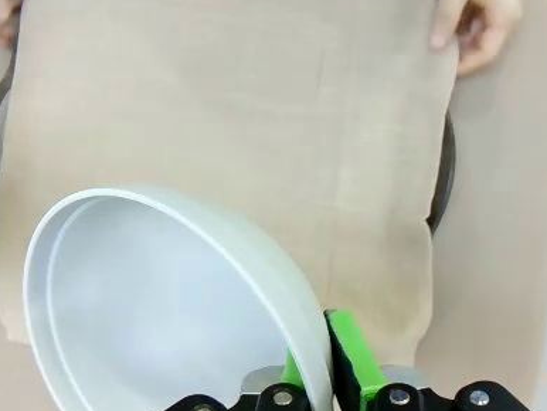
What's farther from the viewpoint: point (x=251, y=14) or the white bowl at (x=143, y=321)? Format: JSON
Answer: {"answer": "point (x=251, y=14)"}
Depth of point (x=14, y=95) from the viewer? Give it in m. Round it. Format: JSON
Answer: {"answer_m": 0.44}
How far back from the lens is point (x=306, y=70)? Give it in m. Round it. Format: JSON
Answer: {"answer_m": 0.42}
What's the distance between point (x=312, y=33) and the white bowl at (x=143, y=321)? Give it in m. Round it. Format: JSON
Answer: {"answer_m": 0.30}
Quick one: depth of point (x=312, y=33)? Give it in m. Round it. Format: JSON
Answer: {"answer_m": 0.41}
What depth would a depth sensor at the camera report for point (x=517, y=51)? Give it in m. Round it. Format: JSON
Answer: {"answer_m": 0.40}
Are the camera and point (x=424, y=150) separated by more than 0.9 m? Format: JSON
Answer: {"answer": false}
